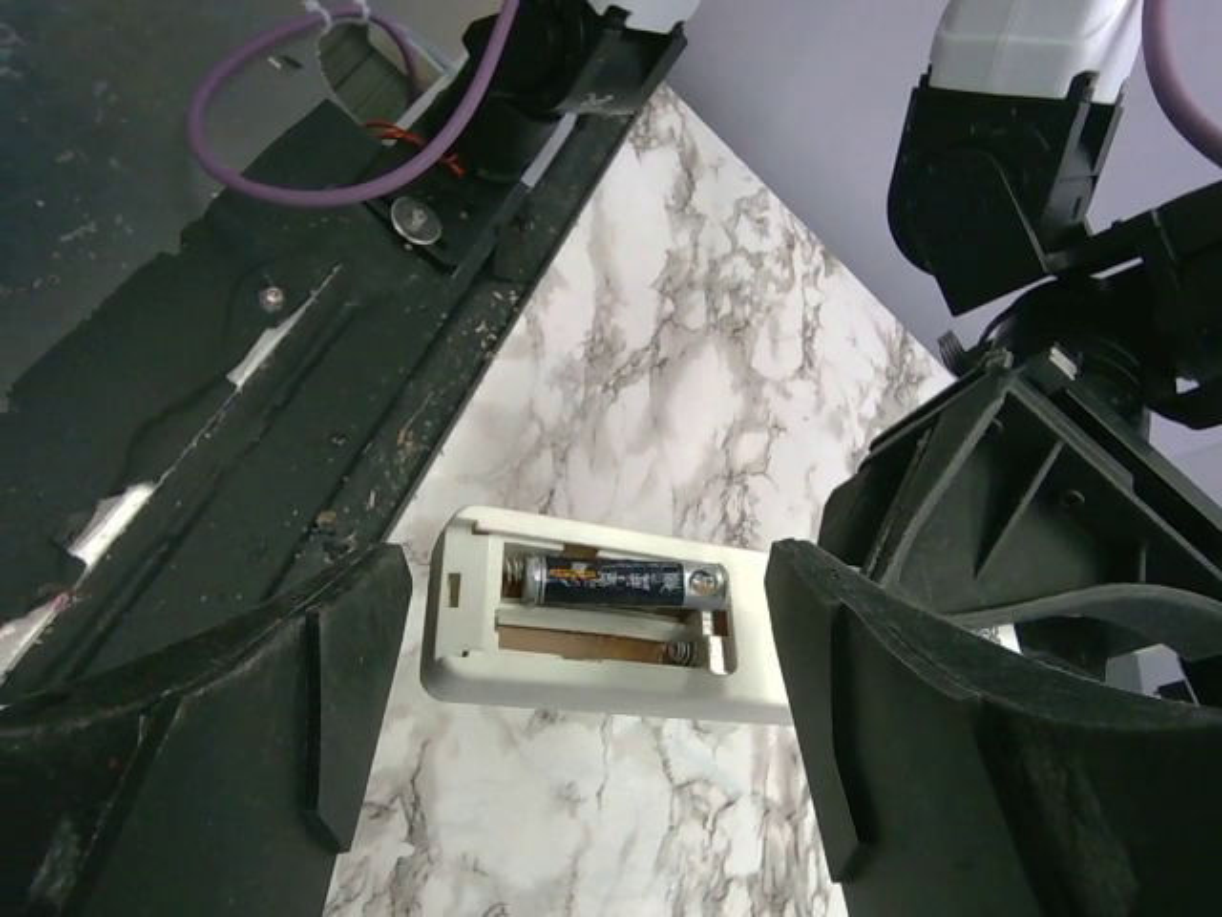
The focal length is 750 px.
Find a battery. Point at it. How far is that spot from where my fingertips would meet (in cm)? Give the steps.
Where the fingertips would meet: pixel (585, 562), depth ≈ 14.9 cm
Battery: pixel (554, 581), depth ≈ 14.7 cm
Forward = object depth − fingertip depth = 14.7 − 14.9 = -0.2 cm
Right of the fingertips ≈ -0.6 cm
Down from the fingertips ≈ 0.4 cm
Total distance = √(forward² + right² + down²) = √((-0.2)² + (-0.6)² + 0.4²) = 0.7 cm
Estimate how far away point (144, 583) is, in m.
0.291
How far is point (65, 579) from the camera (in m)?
0.274
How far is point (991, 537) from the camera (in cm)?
19.0
